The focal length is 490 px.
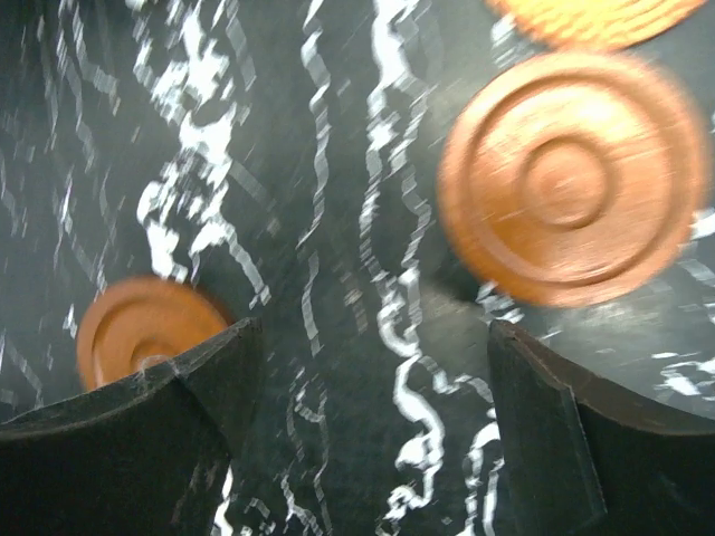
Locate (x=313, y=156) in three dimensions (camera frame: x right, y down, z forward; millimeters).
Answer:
(-21, -55, 244)

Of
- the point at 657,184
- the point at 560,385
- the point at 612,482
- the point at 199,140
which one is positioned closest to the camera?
the point at 612,482

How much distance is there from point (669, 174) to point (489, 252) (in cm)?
8.1

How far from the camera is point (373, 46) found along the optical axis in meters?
0.225

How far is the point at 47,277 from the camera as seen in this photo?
309 millimetres

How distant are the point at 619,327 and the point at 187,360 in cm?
19.2

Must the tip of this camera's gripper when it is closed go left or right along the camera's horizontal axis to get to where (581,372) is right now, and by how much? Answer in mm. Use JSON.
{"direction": "right", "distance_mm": 41}

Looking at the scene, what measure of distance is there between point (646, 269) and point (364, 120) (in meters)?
0.145

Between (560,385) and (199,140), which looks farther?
(199,140)

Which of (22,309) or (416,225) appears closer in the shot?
(416,225)

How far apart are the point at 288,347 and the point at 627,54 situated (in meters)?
0.215

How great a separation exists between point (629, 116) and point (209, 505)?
0.666ft

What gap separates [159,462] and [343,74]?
0.640ft

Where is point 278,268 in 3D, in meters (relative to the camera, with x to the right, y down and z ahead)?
(-0.041, 0.000, 0.262)

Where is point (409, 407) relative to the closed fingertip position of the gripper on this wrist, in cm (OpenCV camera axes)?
(2.3, 5.5, 10.7)

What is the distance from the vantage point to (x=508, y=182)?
211 millimetres

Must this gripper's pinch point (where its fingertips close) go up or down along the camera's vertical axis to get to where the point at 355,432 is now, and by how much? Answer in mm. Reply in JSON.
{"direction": "down", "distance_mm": 72}

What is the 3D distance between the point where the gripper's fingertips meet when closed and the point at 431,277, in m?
0.096

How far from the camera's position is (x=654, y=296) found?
0.209 meters

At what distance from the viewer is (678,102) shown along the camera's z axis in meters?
0.184

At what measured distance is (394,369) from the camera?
254 millimetres

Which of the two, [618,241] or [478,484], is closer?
[618,241]

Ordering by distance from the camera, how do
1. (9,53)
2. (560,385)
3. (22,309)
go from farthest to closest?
(22,309)
(9,53)
(560,385)

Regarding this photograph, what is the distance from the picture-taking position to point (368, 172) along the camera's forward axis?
0.780 ft

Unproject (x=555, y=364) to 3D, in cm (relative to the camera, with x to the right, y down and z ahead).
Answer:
(4.3, 2.1, 10.0)

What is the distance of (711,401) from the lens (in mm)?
210

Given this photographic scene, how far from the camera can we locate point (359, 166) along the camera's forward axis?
238 mm
